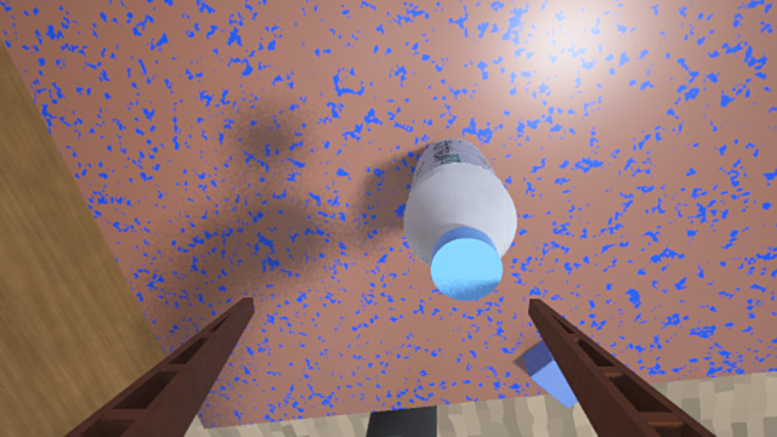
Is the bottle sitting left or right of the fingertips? right
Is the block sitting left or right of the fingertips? right
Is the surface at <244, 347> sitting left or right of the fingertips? left
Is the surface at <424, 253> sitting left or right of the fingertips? right
